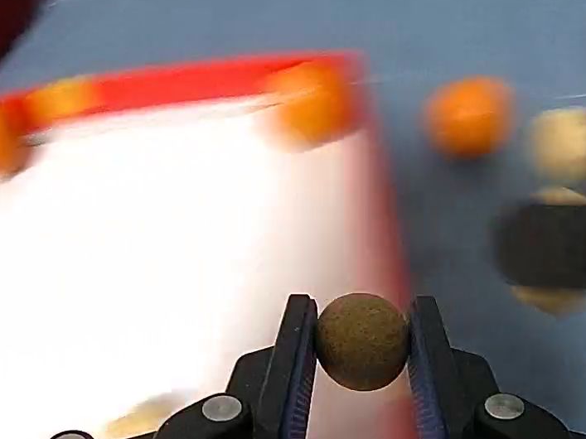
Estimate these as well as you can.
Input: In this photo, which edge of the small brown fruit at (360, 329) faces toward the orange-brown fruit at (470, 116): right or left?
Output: right
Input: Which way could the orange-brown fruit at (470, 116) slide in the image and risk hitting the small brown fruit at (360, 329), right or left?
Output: left
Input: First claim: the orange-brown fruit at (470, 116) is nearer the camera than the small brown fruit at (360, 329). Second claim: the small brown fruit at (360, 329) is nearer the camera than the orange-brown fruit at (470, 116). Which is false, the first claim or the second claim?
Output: the first claim
